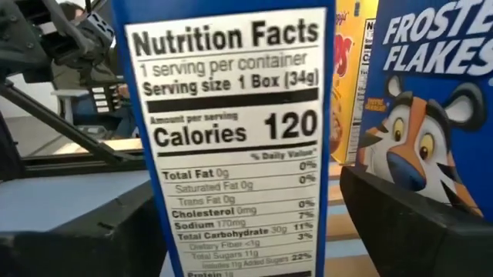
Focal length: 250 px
How do I reposition the tool tip sideways and up or down so it's aimed at the yellow box located at <357, 11>? Give it in centimeters. Use signs: + is left and up.
(-5.7, 7.3)

How far is the yellow box located at <357, 11> from where the picture was taken? Give it in centimeters.
14.7

Q: in the gripper's own frame, how should the end effector translate to align with the blue cereal box located at <425, 150>? Give it in centimeters. Positive means left and up.
(-5.0, 2.3)

